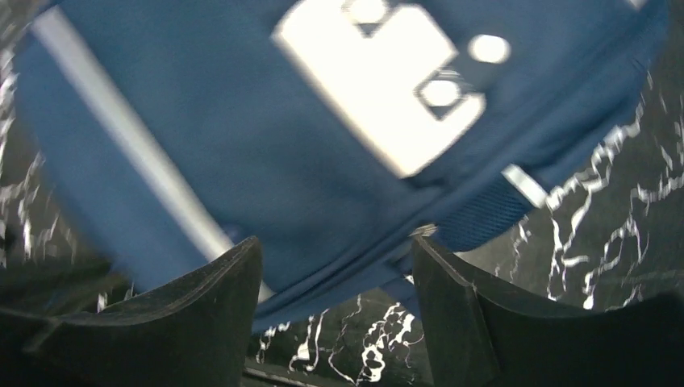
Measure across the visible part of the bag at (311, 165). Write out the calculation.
Actual span ≈ 33.1 cm
Edges: (45, 165), (579, 165)
Apparent span = 579 - 45 = 534 px
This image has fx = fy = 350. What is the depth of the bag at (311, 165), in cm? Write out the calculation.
Distance from the camera = focal length · actual span / apparent span = 350 · 33.1 / 534 = 21.7 cm
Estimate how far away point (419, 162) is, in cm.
20.1
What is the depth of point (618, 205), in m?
0.318
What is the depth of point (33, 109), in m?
0.222
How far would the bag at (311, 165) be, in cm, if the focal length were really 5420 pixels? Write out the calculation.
Distance from the camera = focal length · actual span / apparent span = 5420 · 33.1 / 534 = 336.0 cm
